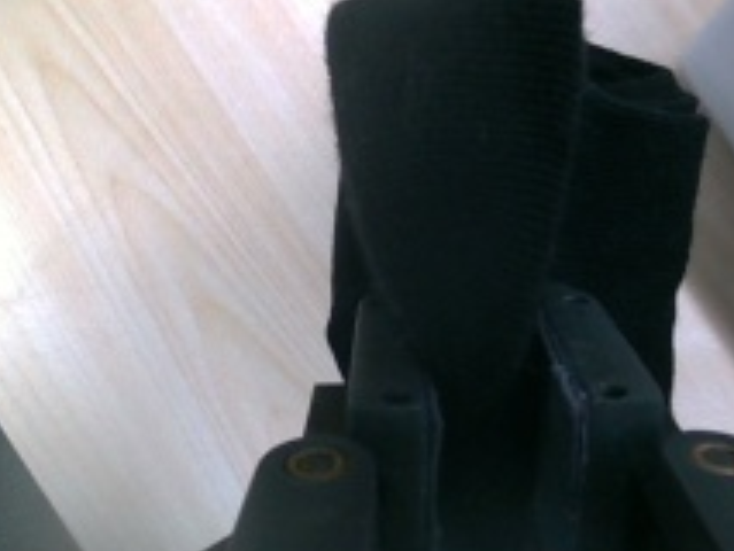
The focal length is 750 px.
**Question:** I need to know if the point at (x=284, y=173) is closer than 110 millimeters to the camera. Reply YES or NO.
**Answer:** NO.

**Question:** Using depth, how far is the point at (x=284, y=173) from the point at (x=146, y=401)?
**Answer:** 8 centimeters.

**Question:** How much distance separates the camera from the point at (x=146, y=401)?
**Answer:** 22 centimeters.

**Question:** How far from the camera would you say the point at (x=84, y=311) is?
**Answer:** 22 centimeters.

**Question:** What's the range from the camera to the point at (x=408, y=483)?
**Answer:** 8 centimeters.

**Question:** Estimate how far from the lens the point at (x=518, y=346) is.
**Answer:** 9 centimeters.

